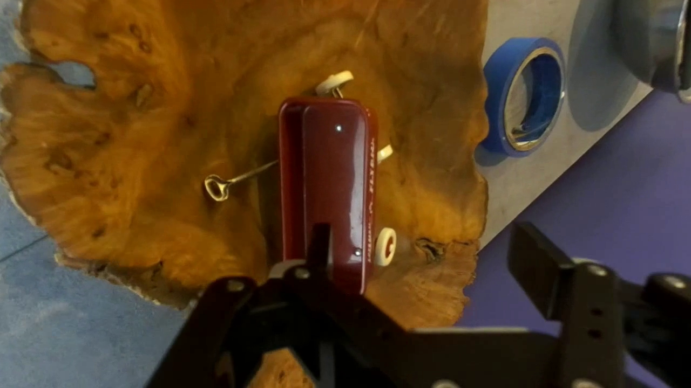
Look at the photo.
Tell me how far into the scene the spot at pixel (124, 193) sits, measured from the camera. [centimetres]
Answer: 15.0
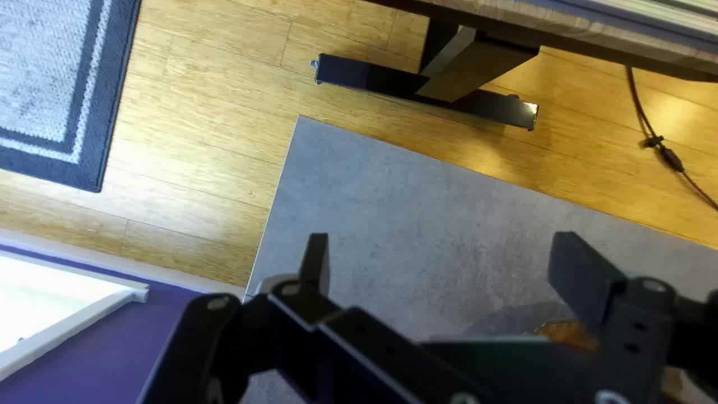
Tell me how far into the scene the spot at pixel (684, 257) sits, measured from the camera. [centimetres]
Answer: 52.3
